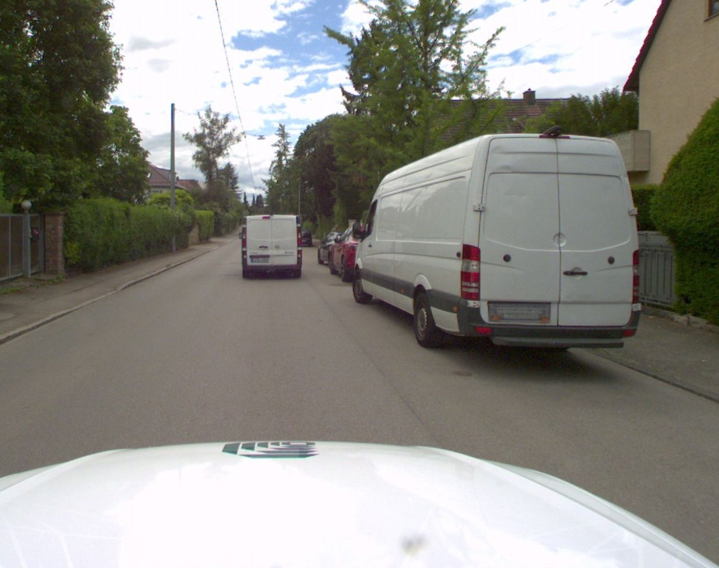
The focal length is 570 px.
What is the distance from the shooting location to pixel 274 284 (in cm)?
1531

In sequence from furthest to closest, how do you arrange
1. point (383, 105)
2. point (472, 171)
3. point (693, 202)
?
point (383, 105) > point (693, 202) > point (472, 171)

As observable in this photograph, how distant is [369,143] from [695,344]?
17429 mm

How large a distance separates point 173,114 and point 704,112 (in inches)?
1177

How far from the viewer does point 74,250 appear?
50.1 ft

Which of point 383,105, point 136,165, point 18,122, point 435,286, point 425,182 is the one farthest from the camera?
point 136,165

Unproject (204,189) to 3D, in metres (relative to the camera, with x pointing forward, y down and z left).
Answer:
(72.83, -12.39, 21.26)

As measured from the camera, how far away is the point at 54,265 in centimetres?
1466

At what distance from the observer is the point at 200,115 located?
73253mm

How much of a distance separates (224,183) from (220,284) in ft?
212

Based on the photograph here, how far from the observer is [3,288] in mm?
11675

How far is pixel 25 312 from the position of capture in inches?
379

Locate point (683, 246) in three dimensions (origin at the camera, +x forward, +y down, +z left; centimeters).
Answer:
(948, -61, -467)

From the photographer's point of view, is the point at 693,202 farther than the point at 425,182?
Yes

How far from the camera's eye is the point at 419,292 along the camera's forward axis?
808 centimetres

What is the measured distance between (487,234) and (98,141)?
47.4 ft

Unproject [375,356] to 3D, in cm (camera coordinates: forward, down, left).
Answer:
(703, 84, -11)

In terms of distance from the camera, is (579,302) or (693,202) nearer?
(579,302)

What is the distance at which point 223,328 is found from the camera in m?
8.57

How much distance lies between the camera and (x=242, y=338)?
7749 mm

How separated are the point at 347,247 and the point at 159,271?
7857mm

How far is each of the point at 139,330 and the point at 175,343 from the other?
1.37 meters

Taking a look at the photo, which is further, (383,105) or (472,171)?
(383,105)
